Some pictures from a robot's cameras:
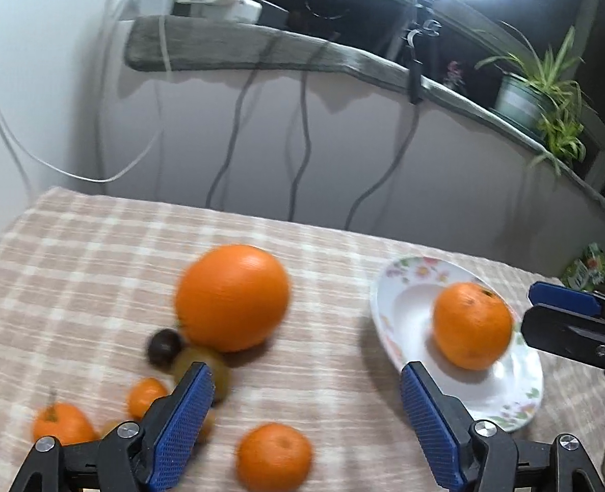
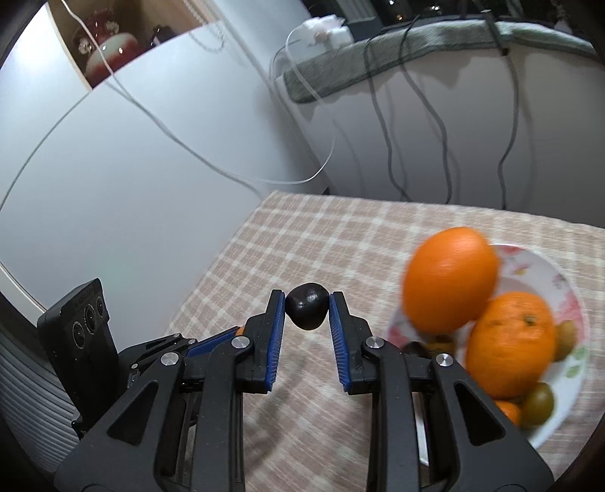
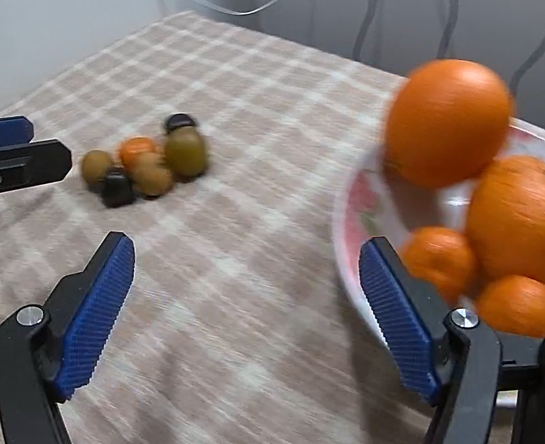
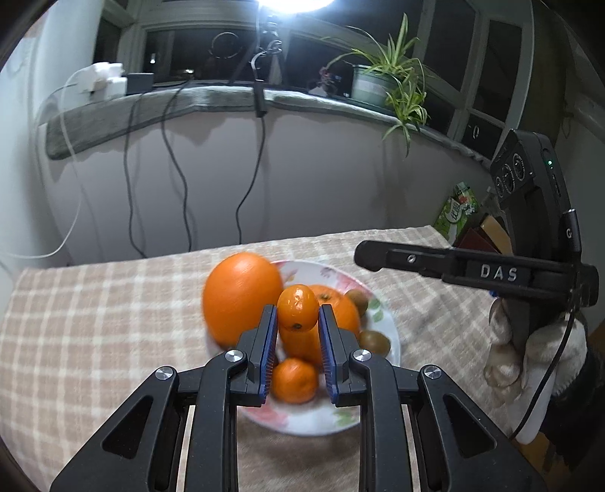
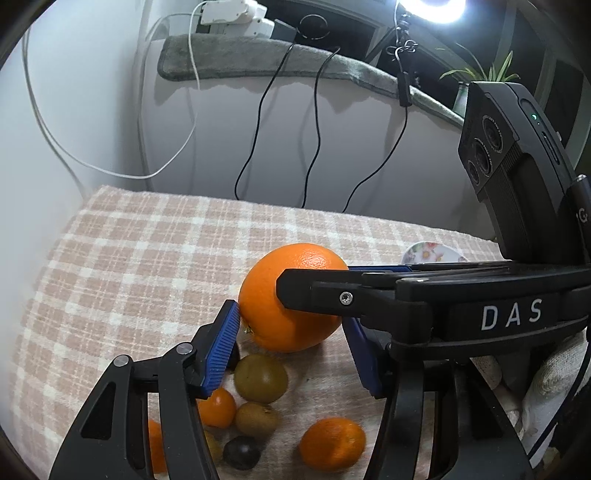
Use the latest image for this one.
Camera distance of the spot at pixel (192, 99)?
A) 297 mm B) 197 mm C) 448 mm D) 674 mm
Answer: A)
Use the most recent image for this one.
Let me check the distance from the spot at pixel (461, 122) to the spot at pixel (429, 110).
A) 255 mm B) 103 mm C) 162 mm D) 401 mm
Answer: B)
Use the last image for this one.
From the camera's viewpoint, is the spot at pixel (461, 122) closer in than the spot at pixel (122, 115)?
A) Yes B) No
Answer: B)
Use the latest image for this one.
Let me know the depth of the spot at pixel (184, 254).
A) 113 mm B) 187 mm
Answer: B)
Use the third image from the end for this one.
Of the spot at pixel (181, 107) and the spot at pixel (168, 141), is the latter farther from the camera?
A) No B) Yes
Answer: A)
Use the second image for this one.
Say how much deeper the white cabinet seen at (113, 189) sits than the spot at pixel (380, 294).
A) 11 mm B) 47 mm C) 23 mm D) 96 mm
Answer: B)
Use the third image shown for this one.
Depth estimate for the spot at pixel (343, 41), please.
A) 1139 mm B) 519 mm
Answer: B)
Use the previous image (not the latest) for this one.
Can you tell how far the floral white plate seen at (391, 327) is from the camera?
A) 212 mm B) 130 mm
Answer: A)
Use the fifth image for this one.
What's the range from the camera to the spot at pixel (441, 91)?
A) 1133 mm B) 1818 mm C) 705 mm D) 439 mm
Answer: D)
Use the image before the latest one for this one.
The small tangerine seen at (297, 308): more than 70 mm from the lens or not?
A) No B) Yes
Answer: B)
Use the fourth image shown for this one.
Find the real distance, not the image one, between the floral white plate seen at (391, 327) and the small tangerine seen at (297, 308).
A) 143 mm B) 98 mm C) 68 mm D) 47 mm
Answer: A)
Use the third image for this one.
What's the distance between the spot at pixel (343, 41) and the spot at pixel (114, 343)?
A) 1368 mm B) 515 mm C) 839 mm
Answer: B)
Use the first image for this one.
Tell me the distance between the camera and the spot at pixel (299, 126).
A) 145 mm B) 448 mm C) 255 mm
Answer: B)
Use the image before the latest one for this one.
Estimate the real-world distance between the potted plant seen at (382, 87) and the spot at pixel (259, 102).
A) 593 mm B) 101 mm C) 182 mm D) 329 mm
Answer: D)
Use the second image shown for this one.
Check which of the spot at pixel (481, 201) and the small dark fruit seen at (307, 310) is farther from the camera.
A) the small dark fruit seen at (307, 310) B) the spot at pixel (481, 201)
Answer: B)
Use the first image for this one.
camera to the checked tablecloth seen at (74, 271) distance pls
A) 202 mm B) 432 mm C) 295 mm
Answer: A)
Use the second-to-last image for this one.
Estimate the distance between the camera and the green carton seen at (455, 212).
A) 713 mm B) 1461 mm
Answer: A)
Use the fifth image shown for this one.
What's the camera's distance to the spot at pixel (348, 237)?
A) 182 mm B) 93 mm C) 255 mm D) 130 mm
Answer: C)
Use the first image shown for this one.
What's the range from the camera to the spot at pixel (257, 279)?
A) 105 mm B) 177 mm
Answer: B)
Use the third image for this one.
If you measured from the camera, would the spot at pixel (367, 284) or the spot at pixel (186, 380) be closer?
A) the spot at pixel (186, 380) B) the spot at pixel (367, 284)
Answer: B)
